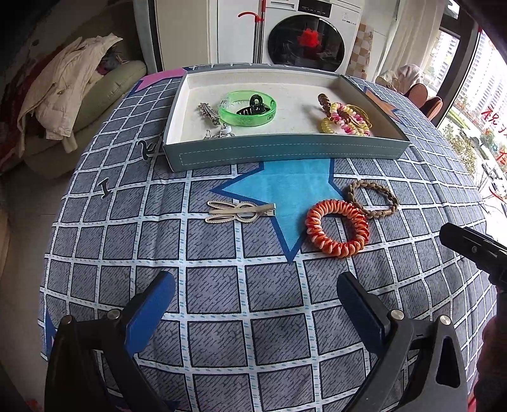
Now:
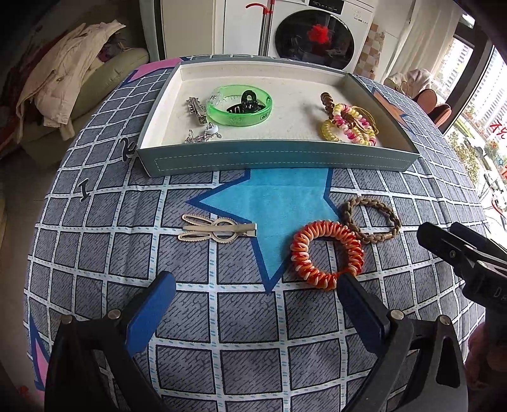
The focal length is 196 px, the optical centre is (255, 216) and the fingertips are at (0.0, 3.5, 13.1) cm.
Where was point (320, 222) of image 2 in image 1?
[328, 201]
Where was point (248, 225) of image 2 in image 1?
[268, 206]
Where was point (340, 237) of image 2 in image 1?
[346, 213]
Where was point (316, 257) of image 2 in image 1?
[327, 231]
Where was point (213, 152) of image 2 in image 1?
[232, 146]
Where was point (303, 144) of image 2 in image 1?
[307, 137]
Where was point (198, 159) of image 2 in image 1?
[219, 153]
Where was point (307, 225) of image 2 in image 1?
[318, 203]
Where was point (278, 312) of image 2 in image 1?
[300, 279]
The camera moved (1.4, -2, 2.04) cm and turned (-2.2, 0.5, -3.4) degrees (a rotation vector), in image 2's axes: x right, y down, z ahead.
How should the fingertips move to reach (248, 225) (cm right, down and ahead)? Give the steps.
Same point in image 1: (268, 206)
Lens distortion: small
Without the rotation = (268, 206) rotated by (2.2, -0.5, 3.4) degrees = (267, 199)
Shift in y = 199 − 225 = -26 px
Pixels from centre = 199 − 216 = -17 px
Depth = (focal length × move down − pixels from centre × move ahead) / shift = (196 × (-2) − (-17) × 2.04) / (-26) = (-392 − (-34.68)) / (-26) = -357.32 / (-26) = 13.7 cm
Right of the camera = (x − centre x) × depth / focal length = (248 − 255) × 13.7 / 196 = -0.5 cm
Down from the camera = (y − centre y) × depth / focal length = (225 − 216) × 13.7 / 196 = 0.6 cm
Offset = (right, down, depth) − fingertips = (-0.5, 0.6, 13.7) − (0.0, 3.5, 13.1) = (-0.5, -2.9, 0.6) cm
Between the fingers? no
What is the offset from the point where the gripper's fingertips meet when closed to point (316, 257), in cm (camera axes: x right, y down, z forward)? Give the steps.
Same point in image 1: (327, 231)
Lens distortion: small
Without the rotation = (327, 231) rotated by (2.2, -0.5, 3.4) degrees = (324, 228)
Shift in y = 228 − 257 = -29 px
Pixels from centre = 228 − 216 = 12 px
Depth = (focal length × move down − pixels from centre × move ahead) / shift = (196 × (-2) − 12 × 2.04) / (-29) = (-392 − 24.48) / (-29) = -416.48 / (-29) = 14.4 cm
Right of the camera ≈ 4.7 cm
Down from the camera ≈ 3.1 cm
Offset = (right, down, depth) − fingertips = (4.7, 3.1, 14.4) − (0.0, 3.5, 13.1) = (4.7, -0.4, 1.3) cm
Between the fingers? maybe
